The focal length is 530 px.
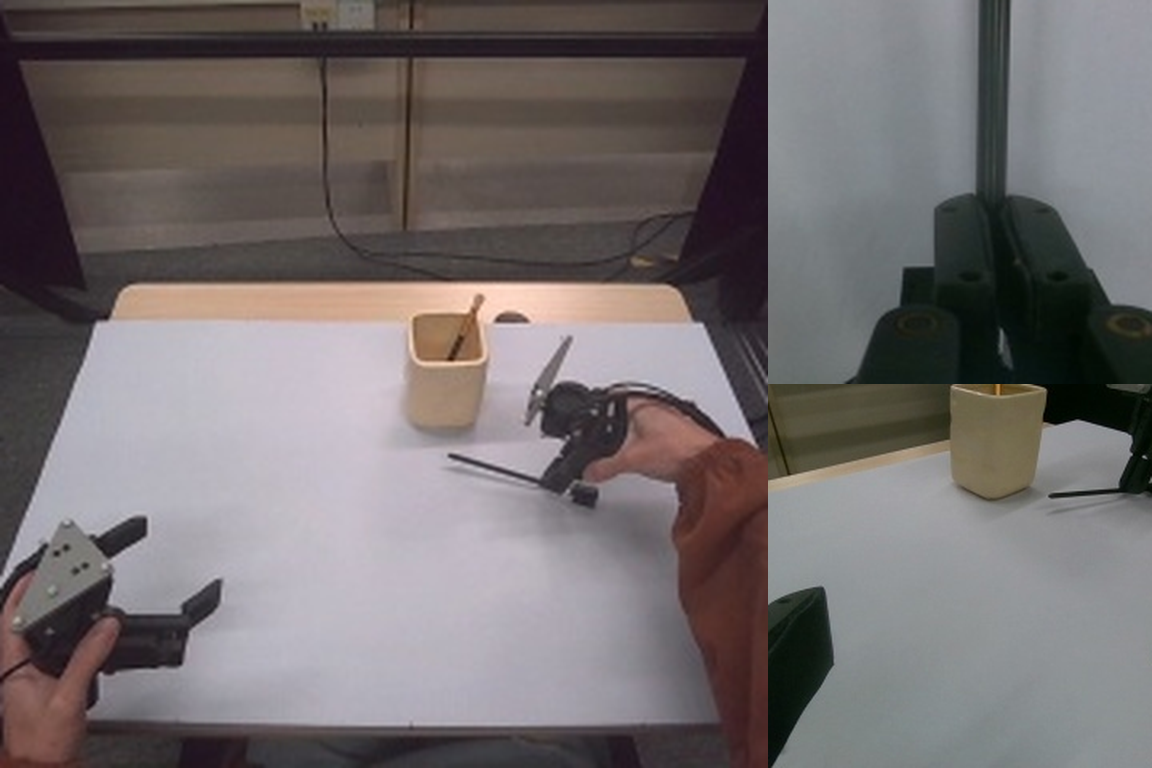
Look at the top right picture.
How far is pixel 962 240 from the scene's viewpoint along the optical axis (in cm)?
8.3

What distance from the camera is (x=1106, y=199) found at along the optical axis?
114 millimetres

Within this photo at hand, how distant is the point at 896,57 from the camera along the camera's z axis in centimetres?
11.3

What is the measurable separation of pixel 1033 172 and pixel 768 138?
58 mm

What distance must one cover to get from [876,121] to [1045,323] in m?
0.06

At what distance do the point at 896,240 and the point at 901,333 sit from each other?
0.05 metres

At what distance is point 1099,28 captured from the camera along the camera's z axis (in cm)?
11.1

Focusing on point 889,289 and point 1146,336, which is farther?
point 889,289

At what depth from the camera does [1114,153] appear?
11.3cm

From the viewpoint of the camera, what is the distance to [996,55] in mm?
110

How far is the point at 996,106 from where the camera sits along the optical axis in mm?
111

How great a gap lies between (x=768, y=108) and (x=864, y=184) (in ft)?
0.09

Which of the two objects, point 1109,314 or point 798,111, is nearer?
point 1109,314

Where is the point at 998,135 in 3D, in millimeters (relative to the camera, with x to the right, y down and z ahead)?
(8, -12, 110)

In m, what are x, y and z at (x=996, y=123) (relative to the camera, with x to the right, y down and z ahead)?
(0.007, -0.014, 0.111)

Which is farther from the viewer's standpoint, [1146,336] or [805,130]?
[805,130]

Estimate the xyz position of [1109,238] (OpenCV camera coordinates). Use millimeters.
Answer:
(32, 10, 114)

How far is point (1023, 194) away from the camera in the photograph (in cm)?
10.7

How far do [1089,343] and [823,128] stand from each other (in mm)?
73

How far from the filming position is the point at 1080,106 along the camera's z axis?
113 millimetres
